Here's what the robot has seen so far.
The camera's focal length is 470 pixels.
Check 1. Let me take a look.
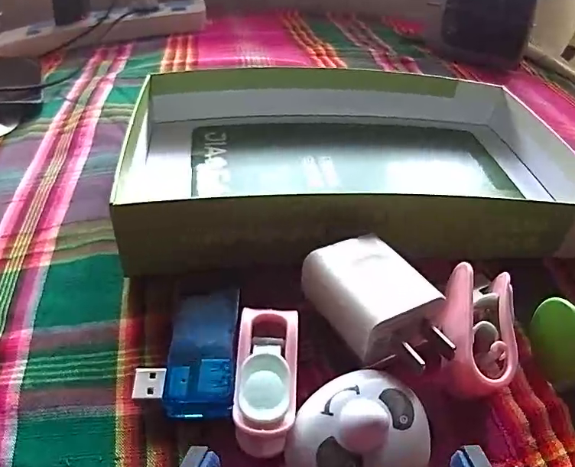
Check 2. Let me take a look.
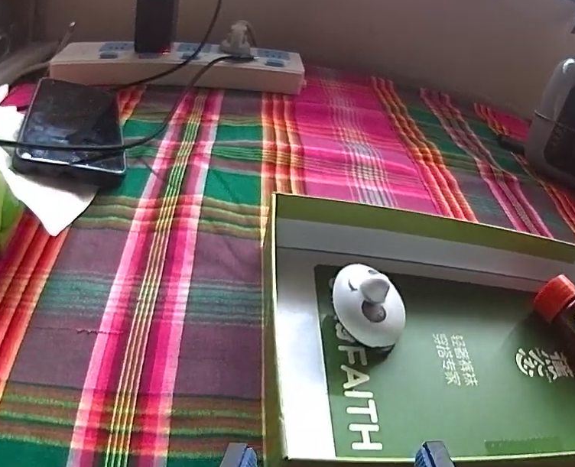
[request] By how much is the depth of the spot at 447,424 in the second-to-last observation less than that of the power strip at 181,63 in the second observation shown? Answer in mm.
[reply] 285
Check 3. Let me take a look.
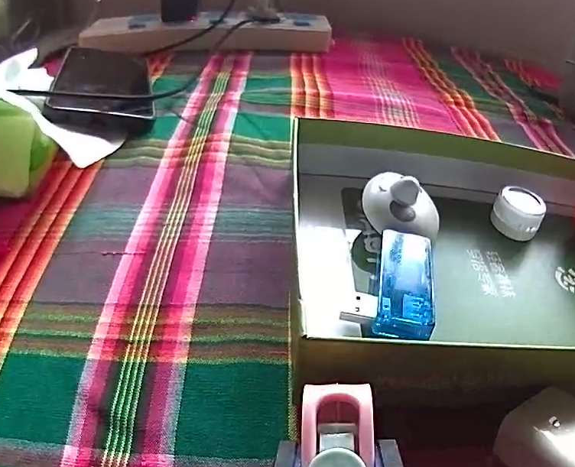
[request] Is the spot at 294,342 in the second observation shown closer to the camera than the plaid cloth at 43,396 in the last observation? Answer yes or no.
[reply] no
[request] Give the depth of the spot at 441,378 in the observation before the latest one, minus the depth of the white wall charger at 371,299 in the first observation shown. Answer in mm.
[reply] 63
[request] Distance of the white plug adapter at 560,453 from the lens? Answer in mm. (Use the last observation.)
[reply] 109
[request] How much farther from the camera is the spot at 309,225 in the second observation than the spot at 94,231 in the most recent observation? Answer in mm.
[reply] 35
